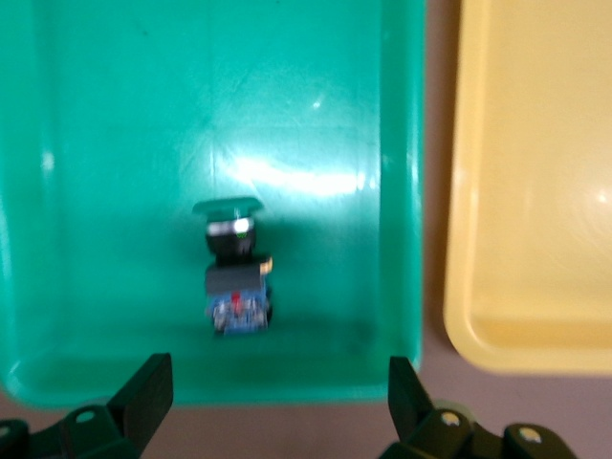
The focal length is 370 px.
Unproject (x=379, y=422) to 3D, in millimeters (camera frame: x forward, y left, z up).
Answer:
(250, -48, -130)

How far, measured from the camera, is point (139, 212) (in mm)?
233

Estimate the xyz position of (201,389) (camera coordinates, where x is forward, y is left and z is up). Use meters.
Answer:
(0.223, 0.065, -0.096)

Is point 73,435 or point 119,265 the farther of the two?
point 119,265

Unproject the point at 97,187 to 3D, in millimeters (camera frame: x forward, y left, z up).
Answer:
(231, 133, 27)

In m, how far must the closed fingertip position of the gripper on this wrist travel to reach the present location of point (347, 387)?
0.080

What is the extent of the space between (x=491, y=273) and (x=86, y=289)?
26.4cm

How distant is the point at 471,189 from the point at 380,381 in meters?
0.127

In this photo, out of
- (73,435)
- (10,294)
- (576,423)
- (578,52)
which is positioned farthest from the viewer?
(576,423)

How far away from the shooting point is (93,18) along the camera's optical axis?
8.78 inches

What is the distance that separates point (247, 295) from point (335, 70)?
0.485ft

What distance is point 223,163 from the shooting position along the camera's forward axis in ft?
0.764

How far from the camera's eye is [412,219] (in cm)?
21.7

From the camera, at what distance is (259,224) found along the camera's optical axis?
9.33 inches

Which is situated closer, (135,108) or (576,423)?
(135,108)

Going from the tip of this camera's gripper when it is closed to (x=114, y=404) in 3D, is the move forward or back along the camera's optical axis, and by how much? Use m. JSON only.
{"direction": "back", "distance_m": 0.050}

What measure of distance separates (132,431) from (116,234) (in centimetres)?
14.9

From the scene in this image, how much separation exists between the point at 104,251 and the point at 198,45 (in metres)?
0.142

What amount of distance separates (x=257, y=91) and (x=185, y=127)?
50 mm

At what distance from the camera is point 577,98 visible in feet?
0.777

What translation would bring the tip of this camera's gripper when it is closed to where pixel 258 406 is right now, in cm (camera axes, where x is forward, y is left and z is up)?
(8.3, 2.3, -5.8)

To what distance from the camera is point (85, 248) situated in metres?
0.234

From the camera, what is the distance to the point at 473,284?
0.244 m

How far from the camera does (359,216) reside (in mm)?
238

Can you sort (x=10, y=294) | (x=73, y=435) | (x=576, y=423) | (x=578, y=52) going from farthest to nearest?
(x=576, y=423) > (x=578, y=52) > (x=10, y=294) > (x=73, y=435)

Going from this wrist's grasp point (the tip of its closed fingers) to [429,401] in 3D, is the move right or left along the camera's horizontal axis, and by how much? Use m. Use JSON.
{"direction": "right", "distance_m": 0.049}

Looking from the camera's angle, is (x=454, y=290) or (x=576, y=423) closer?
(x=454, y=290)
